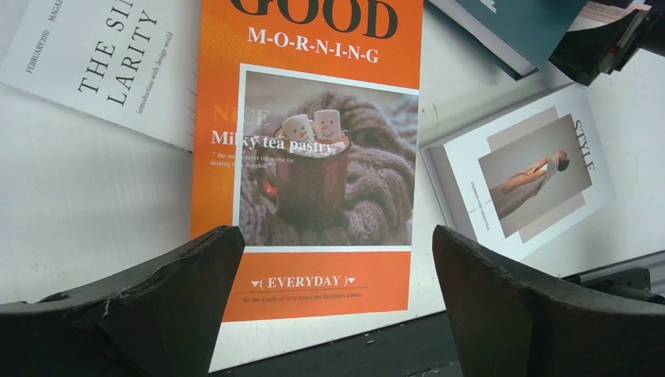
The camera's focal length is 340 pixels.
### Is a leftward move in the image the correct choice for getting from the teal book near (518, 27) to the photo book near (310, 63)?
yes

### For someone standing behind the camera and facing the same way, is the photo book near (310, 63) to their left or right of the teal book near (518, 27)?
left

